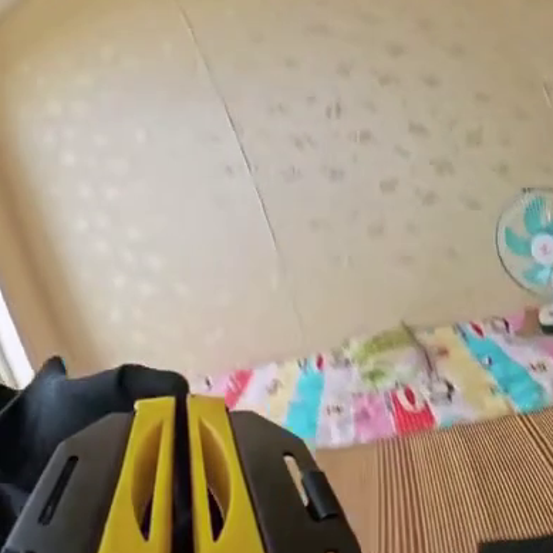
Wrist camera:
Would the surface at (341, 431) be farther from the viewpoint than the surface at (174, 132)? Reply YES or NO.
NO.
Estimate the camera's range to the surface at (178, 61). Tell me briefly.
5.9 feet.
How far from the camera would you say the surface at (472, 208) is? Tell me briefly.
Somewhere near 5.3 feet.
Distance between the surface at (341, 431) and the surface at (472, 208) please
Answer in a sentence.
I get 3.7 feet.
